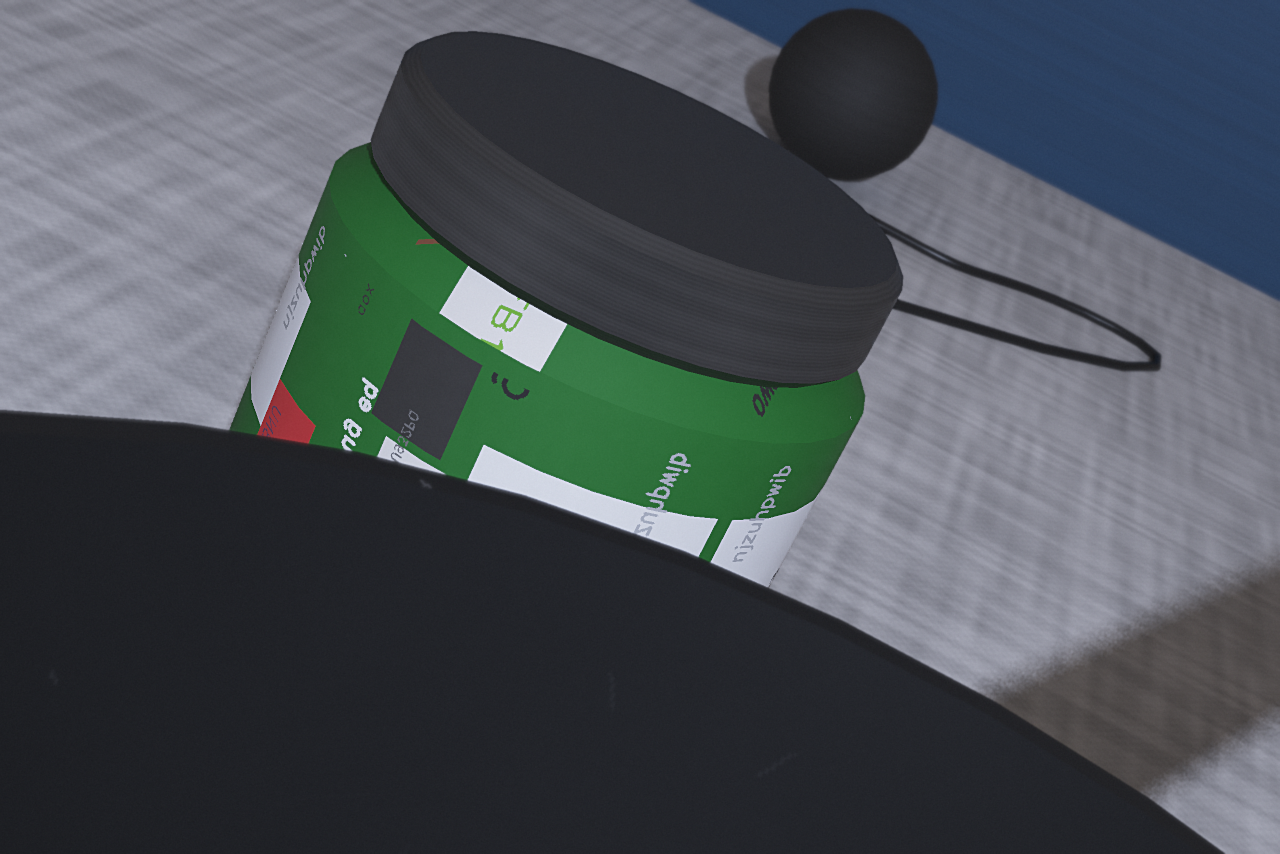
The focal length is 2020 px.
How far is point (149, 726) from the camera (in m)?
0.166
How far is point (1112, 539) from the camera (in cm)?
50.2
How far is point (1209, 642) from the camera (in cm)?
47.0
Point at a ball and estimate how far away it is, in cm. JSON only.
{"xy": [853, 93], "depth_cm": 65.4}
